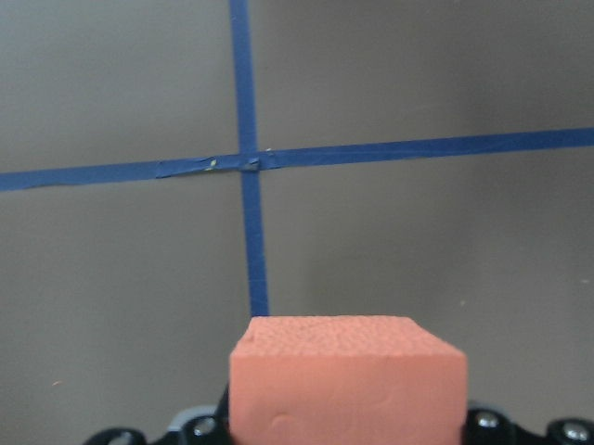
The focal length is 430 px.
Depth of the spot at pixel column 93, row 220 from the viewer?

23.0 centimeters

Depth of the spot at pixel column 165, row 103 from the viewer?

23.1 centimeters

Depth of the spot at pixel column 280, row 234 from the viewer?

23.0 centimeters

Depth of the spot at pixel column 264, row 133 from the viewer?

23.1 centimeters

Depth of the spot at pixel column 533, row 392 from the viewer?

22.7 centimeters

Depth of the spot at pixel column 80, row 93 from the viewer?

23.2 centimeters

